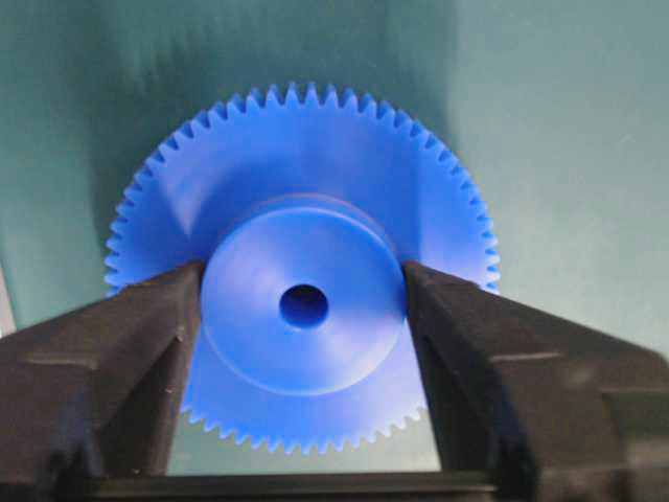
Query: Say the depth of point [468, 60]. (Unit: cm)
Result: about 16.7 cm
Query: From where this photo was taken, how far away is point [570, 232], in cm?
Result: about 18.5 cm
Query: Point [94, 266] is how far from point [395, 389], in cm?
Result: about 8.9 cm
